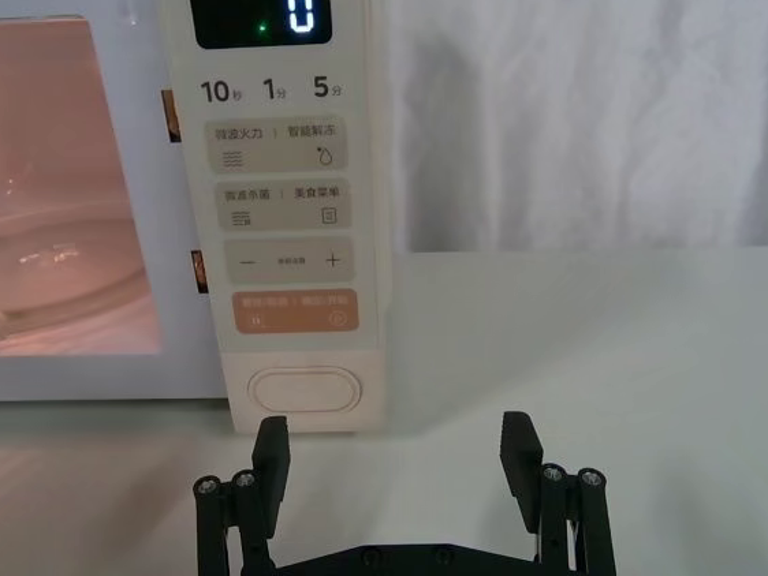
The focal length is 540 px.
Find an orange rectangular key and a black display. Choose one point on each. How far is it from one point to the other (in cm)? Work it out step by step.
Orange rectangular key: pixel (293, 314), depth ≈ 25.5 cm
Black display: pixel (261, 12), depth ≈ 20.1 cm
Offset across the image ≈ 12.0 cm
Depth offset = 25.5 − 20.1 = 5.4 cm
Total distance = √(offset across the image² + depth offset²) = √(12.0² + 5.4²) = 13.2 cm
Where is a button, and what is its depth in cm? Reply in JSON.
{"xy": [306, 389], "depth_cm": 27.3}
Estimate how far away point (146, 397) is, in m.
0.31
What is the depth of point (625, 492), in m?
0.26
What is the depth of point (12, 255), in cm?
42.2
